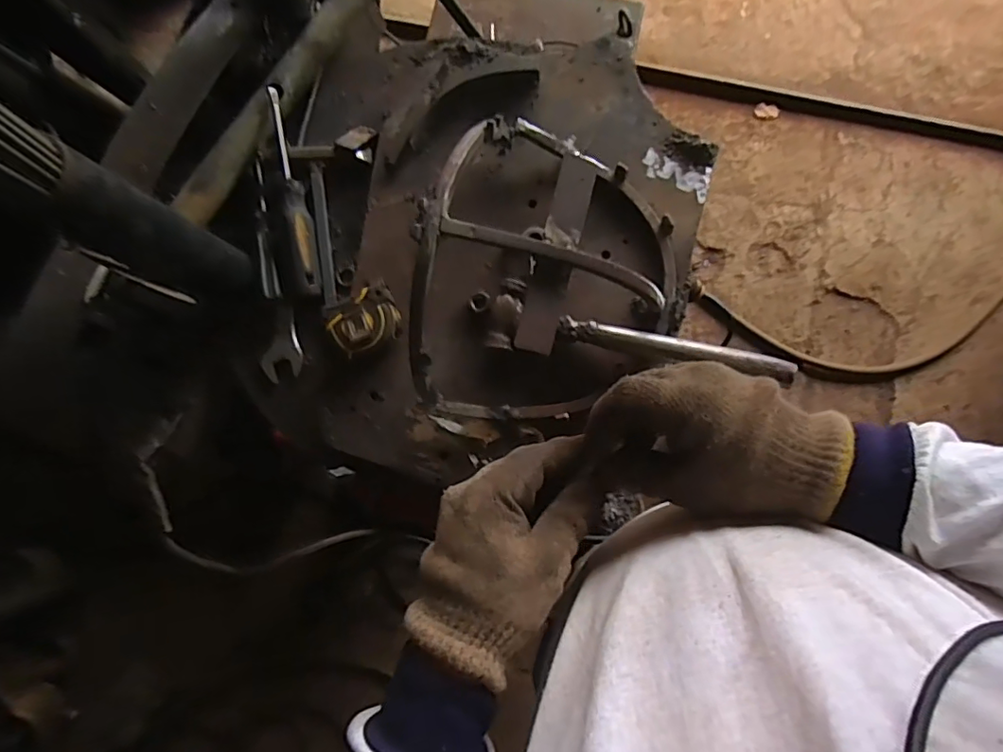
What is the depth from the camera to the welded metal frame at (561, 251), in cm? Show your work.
Edge pixels: (518, 117), (518, 420)
Actual size across the view ≈ 22.9 cm
Size in the image = 420 - 117 = 303 px
Focal length ≈ 560 px
Depth = focal length · actual size / size in the image = 560 · 22.9 / 303 = 42.3 cm
